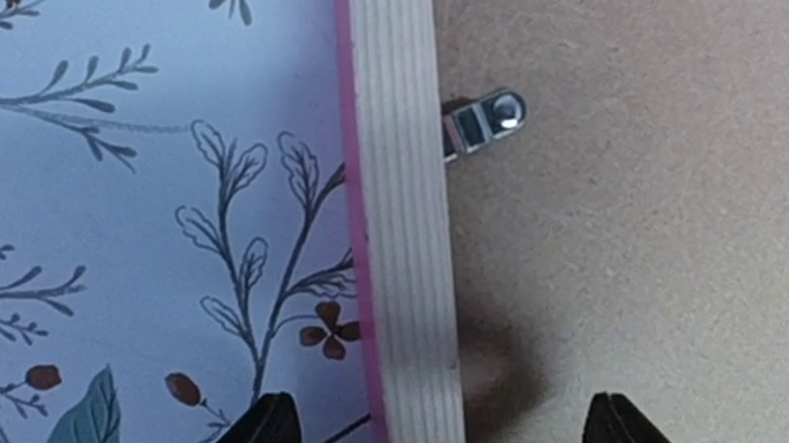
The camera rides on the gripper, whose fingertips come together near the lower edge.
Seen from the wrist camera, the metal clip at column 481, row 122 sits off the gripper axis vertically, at 0.045 m up.
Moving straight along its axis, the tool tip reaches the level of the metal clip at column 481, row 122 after 0.034 m.
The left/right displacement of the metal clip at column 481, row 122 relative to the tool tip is 0.007 m to the right.
